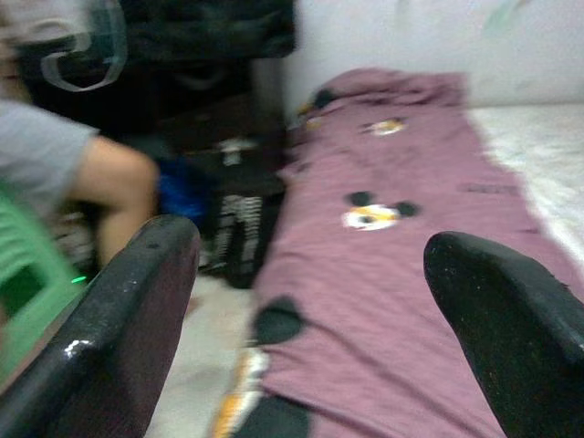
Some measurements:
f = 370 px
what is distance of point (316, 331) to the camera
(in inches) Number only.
17.3
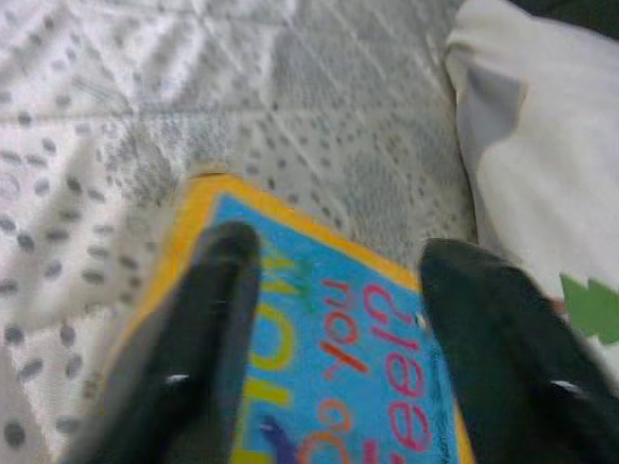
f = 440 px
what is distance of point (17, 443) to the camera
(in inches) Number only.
5.7
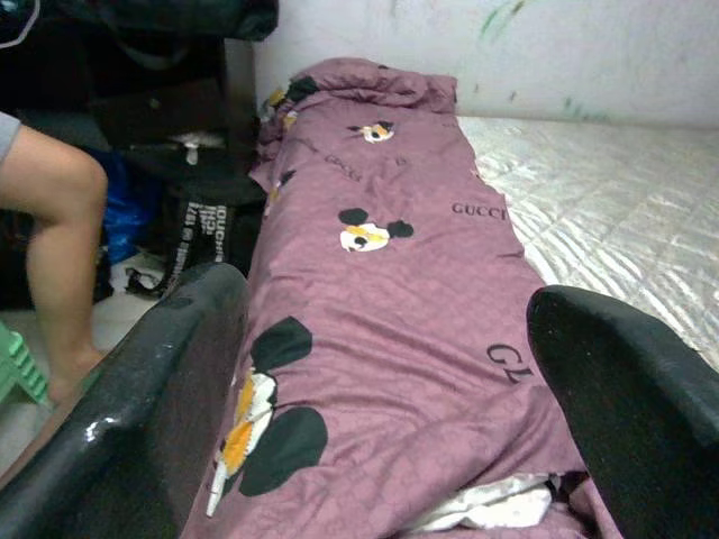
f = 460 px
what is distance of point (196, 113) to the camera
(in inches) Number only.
41.4
